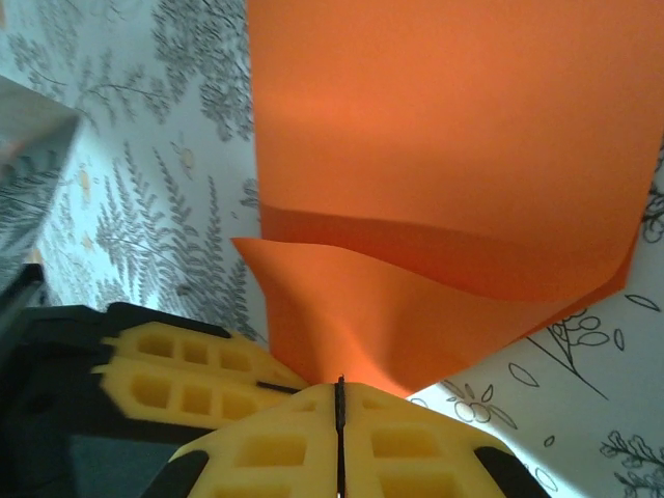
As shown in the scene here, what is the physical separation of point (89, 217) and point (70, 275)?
0.092 m

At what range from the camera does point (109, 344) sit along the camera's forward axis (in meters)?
0.109

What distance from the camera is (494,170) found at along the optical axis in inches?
3.10

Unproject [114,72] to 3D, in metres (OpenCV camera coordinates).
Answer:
(-0.100, -0.080, 0.182)

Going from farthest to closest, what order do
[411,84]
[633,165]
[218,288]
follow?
1. [218,288]
2. [411,84]
3. [633,165]

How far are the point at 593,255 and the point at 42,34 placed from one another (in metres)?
0.300

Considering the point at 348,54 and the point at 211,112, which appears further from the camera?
the point at 211,112

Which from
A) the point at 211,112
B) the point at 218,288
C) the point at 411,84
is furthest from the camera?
the point at 218,288

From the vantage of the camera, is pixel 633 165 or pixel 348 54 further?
pixel 348 54

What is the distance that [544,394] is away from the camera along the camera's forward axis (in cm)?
8.2

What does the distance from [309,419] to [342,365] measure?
0.139ft

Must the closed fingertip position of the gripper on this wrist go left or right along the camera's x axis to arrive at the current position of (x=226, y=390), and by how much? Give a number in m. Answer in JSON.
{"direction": "left", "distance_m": 0.032}

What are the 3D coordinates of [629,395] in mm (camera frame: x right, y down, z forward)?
(53, 26, 72)

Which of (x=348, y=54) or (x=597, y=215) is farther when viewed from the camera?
(x=348, y=54)

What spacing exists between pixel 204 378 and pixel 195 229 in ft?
0.228

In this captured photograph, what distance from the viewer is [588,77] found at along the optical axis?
0.215 ft

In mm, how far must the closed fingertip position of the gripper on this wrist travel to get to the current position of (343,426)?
24

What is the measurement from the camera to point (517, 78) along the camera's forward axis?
2.87 inches

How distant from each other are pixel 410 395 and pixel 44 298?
0.126m

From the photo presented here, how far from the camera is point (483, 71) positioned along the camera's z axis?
0.250ft

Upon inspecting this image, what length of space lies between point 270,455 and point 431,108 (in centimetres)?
7.5

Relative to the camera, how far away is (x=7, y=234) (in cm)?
8.2

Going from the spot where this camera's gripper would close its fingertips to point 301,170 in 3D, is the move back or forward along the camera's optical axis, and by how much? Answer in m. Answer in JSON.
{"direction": "forward", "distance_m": 0.020}

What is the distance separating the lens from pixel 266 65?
11.4cm

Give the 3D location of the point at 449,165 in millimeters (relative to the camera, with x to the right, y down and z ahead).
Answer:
(24, -17, 84)

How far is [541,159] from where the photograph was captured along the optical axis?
0.239 feet

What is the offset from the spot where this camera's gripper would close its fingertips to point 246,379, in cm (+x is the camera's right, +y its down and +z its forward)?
(-2.8, 0.3, 2.7)
